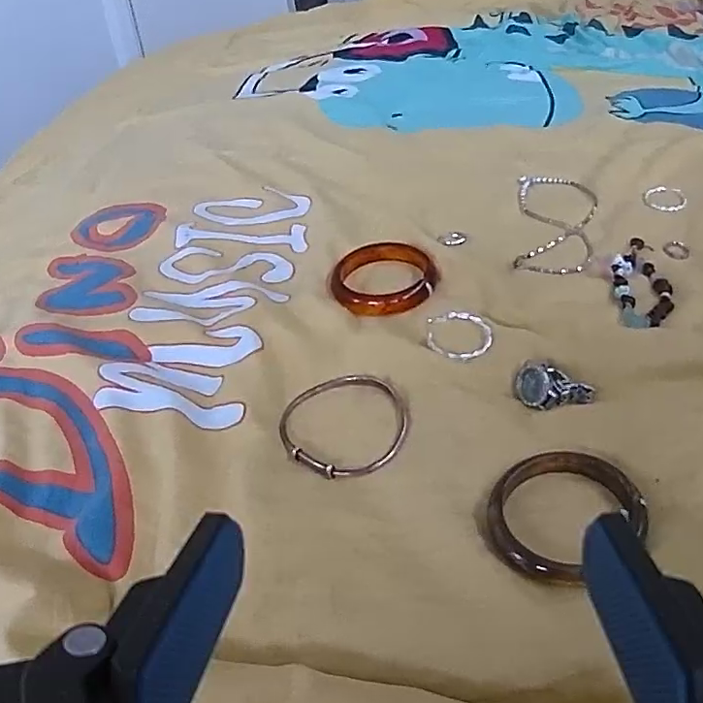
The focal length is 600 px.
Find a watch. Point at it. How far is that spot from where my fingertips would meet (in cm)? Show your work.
Where the fingertips would meet: pixel (413, 519), depth ≈ 13.1 cm
Watch: pixel (544, 386), depth ≈ 32.8 cm
Ahead = object depth − fingertip depth = 32.8 − 13.1 = 19.7 cm
Right of the fingertips ≈ 7.3 cm
Down from the fingertips ≈ -2.2 cm
Distance = √(ahead² + right² + down²) = √(19.7² + 7.3² + (-2.2)²) = 21.1 cm
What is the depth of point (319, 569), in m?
0.254
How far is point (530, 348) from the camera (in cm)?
35.4
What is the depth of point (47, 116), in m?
1.684
